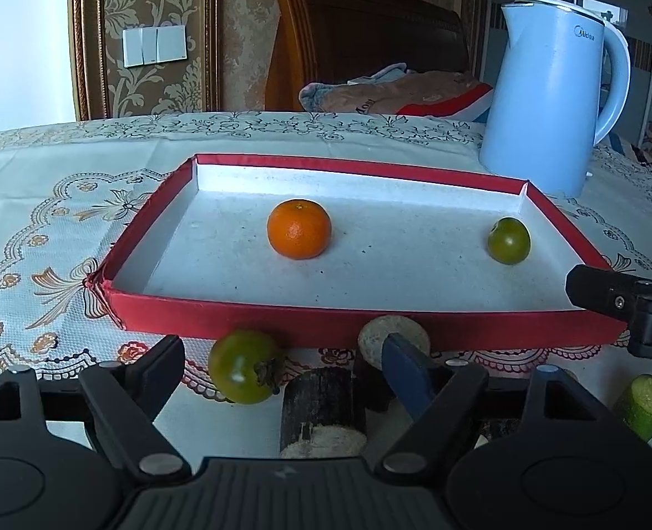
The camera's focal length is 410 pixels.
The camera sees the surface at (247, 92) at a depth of 1186 millimetres.
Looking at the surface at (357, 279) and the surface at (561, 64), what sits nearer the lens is the surface at (357, 279).
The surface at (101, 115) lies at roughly 776 millimetres from the camera.
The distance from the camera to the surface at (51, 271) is 242 millimetres.
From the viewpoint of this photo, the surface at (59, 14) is 602 millimetres away.
